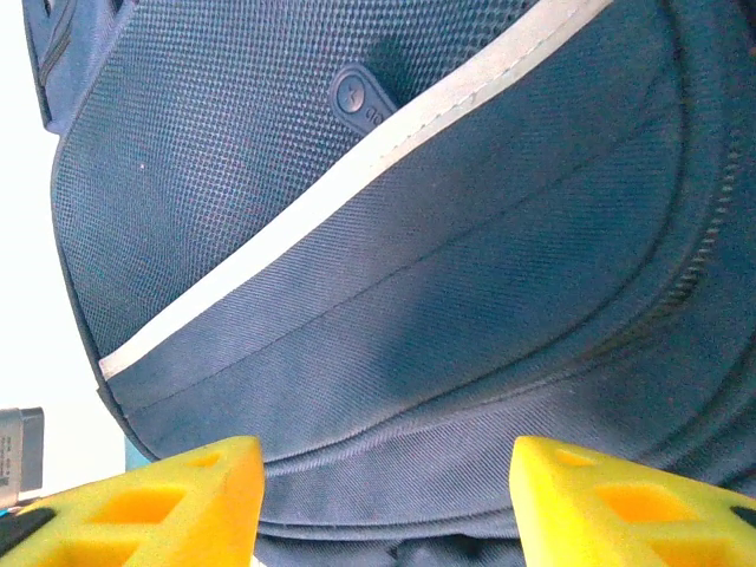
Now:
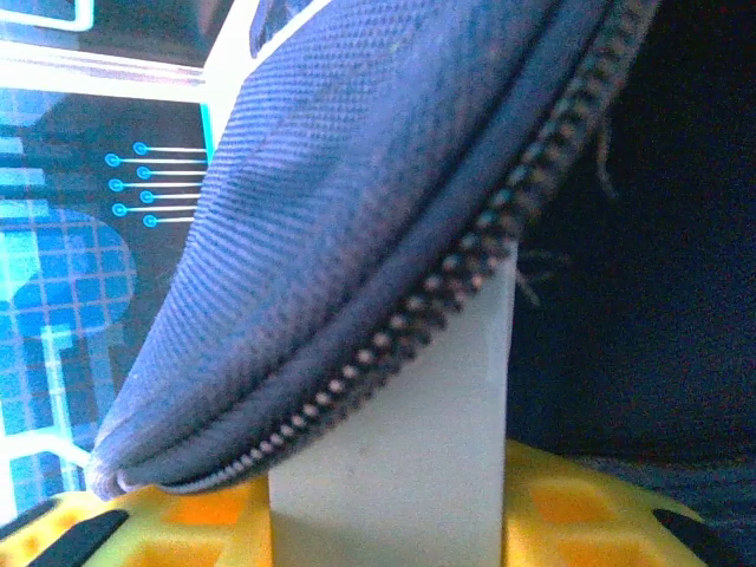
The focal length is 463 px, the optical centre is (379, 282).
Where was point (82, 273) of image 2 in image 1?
out of view
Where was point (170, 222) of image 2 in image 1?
out of view
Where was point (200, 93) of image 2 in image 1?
out of view
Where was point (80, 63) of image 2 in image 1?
out of view
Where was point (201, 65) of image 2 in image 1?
out of view
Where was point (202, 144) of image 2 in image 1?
out of view
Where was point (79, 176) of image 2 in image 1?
out of view
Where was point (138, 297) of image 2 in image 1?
out of view
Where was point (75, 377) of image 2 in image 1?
out of view
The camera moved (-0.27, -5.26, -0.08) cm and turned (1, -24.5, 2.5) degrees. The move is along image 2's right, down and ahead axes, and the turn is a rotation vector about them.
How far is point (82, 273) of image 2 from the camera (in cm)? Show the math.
Match in image 1: out of view, so can't triangulate
Depth ≈ 62.7 cm
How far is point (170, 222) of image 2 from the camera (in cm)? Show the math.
Match in image 1: out of view, so can't triangulate
Depth ≈ 68.8 cm
